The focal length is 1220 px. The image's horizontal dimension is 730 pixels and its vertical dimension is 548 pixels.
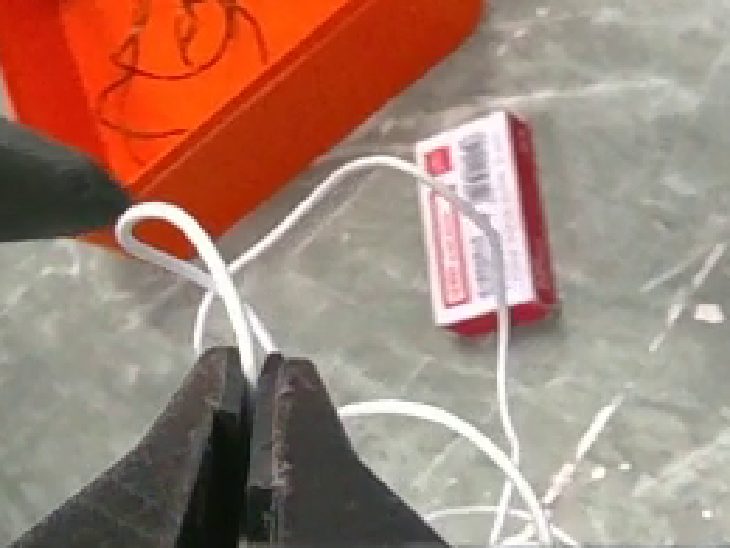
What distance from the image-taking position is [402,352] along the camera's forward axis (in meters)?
0.440

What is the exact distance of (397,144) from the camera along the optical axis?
18.14 inches

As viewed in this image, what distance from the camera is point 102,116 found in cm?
55.0

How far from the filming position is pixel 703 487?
37.2 centimetres

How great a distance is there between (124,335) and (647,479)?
23.6cm

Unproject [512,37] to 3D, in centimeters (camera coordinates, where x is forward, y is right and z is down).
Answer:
(44.2, 5.3, -8.6)

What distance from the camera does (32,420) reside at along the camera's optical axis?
53.7 centimetres

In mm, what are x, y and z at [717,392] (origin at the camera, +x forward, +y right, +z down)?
(374, 106, 35)

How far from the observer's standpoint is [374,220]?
459 mm

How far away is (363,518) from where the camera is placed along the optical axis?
94 millimetres

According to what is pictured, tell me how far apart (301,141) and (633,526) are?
0.612ft

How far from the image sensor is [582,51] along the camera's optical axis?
425mm

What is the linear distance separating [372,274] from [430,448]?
0.230 ft

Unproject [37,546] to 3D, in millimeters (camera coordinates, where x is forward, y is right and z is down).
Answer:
(89, -24, 20)

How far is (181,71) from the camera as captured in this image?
52.9 centimetres
